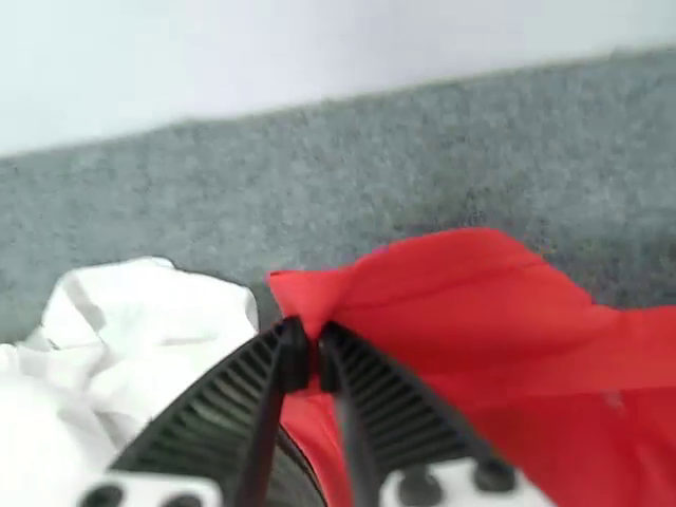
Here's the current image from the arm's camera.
- Guess how far the spot at pixel (169, 91) is from the lens. Give it in cm.
= 36.5
- Guess how far the spot at pixel (605, 113) is from the lens. Give it in cm.
= 31.2
- Guess how far the spot at pixel (357, 108) is from the lens. Give it in cm.
= 34.8
